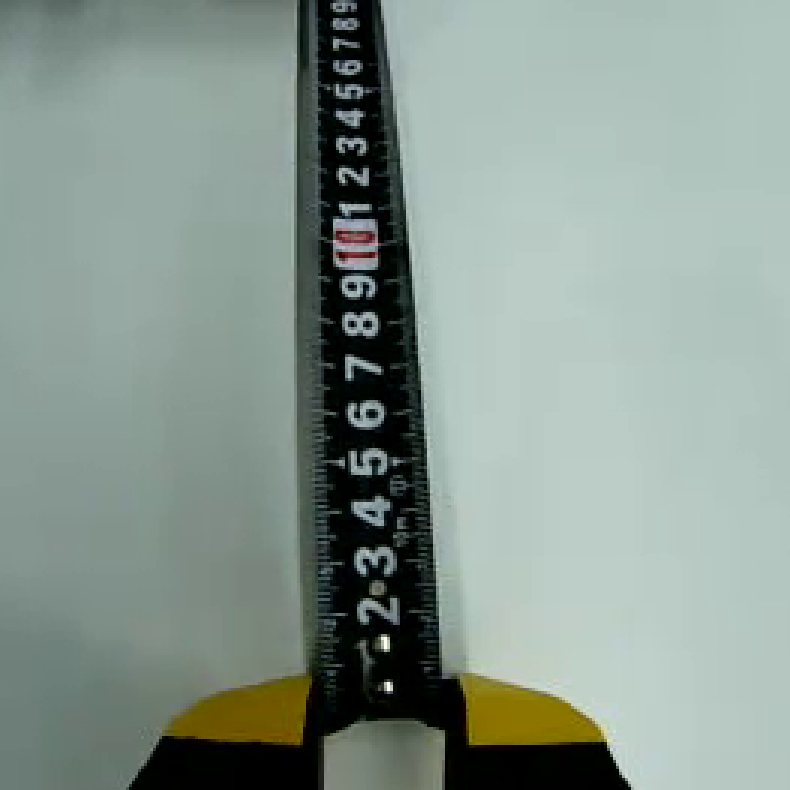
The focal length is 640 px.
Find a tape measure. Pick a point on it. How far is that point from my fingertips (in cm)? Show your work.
Where the fingertips would meet: at (402, 656), depth ≈ 12.5 cm
Tape measure: at (373, 590), depth ≈ 11.2 cm
Ahead = object depth - fingertip depth = 11.2 - 12.5 = -1.3 cm
Right of the fingertips ≈ -0.6 cm
Down from the fingertips ≈ -2.1 cm
Total distance = sqrt(ahead^2 + right^2 + down^2) = sqrt((-1.3)^2 + (-0.6)^2 + (-2.1)^2) = 2.5 cm
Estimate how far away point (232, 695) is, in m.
0.09
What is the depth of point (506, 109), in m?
0.17
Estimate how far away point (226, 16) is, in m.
0.18
